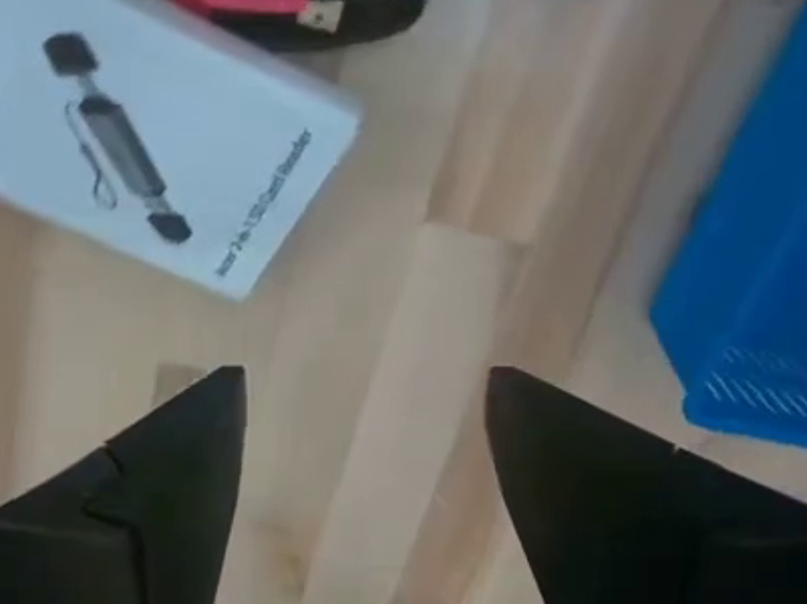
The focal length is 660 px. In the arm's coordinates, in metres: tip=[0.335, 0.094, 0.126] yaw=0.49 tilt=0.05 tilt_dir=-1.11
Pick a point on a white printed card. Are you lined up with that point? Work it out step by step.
White printed card: pixel (143, 103)
Spot straight below the gripper: (339, 177)
Offset right in the picture ≈ -0.059 m
Offset up in the picture ≈ 0.032 m
Picture right, in the arm's axes = (cos(yaw), sin(yaw)) = (cos(0.49), sin(0.49)) = (0.882, 0.471)
Picture up, in the arm's axes = (-sin(yaw), cos(yaw)) = (-0.471, 0.882)
Move = offset right × picture right + offset up × picture up = -0.059 × (0.882, 0.471) + 0.032 × (-0.471, 0.882) = (-0.067, 0.000) m
New position = tip + move = (0.335, 0.094) + (-0.067, 0.000) = (0.268, 0.094) m
Distance to move = √((-0.067)² + 0.000²) = 0.067 m
Lined up (within 0.02 m)? 0.067 ≥ 0.02, so no
